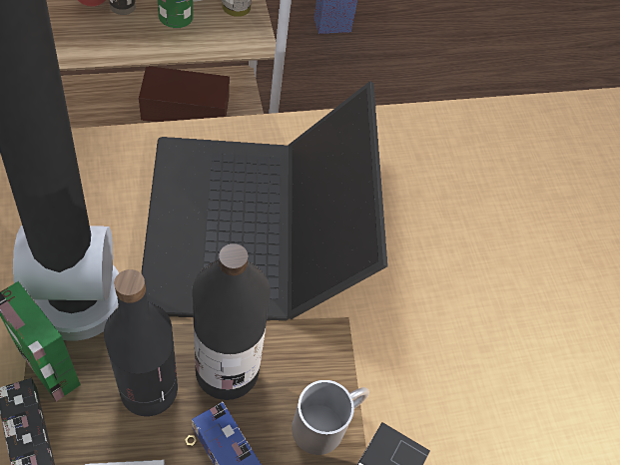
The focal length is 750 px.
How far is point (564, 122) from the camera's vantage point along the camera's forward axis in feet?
4.556

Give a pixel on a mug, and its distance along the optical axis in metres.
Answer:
(324, 415), 1.028 metres

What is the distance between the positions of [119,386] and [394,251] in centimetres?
47.3

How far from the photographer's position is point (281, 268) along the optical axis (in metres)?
1.136

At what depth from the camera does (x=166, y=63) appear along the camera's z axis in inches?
62.21

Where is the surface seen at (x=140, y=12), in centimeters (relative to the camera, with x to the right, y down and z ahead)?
(-36.7, -47.6, 165.1)

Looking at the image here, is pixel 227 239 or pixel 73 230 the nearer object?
pixel 73 230

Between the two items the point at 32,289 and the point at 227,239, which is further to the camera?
the point at 227,239

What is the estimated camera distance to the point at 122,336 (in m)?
0.832

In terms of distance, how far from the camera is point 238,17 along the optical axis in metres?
1.678

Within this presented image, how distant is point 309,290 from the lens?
1074 mm

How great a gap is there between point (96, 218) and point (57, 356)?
30.1cm

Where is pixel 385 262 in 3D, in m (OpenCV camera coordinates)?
(0.098, 0.039, 0.970)

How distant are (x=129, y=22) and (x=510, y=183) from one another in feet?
2.903

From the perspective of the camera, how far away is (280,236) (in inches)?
45.91

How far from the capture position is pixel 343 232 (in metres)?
1.058

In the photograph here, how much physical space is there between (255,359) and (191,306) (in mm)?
175

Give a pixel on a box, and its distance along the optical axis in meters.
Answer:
(37, 339), 0.882 meters

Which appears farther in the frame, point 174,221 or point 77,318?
point 174,221
